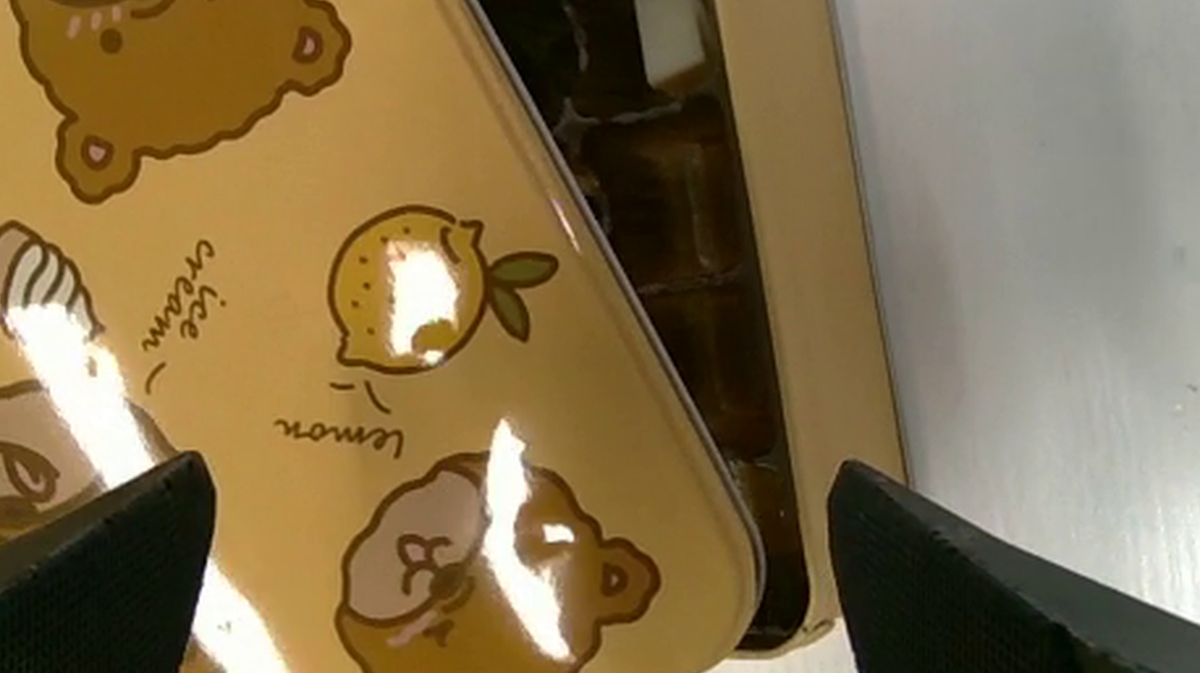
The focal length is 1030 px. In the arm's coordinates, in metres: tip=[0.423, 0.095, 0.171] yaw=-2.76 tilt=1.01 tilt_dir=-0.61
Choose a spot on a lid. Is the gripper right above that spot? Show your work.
Lid: at (203, 181)
Where the gripper would land: (682, 452)
Error right in the image ≈ -0.077 m
Error up in the image ≈ 0.048 m
Image right, in the arm's axes = (cos(yaw), sin(yaw)) = (cos(-2.76), sin(-2.76)) = (-0.928, -0.372)
Image up, in the arm's axes = (-sin(yaw), cos(yaw)) = (0.372, -0.928)
Move = error right × image right + error up × image up = -0.077 × (-0.928, -0.372) + 0.048 × (0.372, -0.928) = (0.089, -0.016) m
Goal = tip + move = (0.423, 0.095) + (0.089, -0.016) = (0.512, 0.079) m
Distance to move = √(0.089² + (-0.016)²) = 0.090 m
Lined up (within 0.02 m)? 0.090 ≥ 0.02, so no
